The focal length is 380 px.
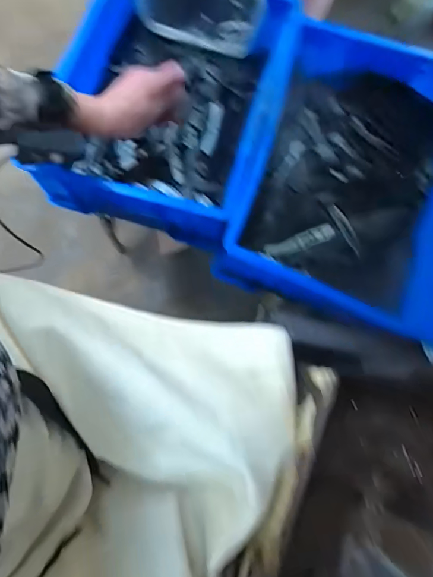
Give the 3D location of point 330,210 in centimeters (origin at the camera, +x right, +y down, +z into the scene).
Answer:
(17.6, -12.7, 60.8)

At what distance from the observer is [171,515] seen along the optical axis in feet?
1.446

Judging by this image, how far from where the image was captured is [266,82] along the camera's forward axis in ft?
1.822

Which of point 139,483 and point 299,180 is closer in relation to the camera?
point 139,483

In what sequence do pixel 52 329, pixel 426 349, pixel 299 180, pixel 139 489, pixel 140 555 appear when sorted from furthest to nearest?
pixel 299 180, pixel 426 349, pixel 139 489, pixel 140 555, pixel 52 329

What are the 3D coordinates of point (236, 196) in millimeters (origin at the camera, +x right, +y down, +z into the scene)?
(23, -126, 509)

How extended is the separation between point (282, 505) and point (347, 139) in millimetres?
528

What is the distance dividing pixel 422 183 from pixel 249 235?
0.924ft

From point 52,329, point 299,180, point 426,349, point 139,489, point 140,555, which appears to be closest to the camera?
point 52,329

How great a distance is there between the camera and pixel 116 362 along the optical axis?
37.1cm

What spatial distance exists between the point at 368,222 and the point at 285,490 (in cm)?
41.8

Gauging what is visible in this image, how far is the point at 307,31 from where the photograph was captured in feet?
1.866

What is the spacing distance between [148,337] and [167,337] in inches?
0.93

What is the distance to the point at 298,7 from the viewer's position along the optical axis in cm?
59.5

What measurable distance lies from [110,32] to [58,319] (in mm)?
513

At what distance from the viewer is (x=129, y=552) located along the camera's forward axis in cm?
40.9

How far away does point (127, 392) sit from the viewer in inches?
14.22

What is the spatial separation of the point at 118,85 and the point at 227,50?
289mm

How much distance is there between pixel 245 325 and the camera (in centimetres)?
47.1

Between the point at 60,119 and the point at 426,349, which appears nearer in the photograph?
the point at 60,119

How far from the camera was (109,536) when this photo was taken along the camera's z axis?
42.0cm

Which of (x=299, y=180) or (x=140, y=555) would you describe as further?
(x=299, y=180)

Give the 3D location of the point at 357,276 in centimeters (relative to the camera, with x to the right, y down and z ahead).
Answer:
(20.7, -2.1, 58.5)
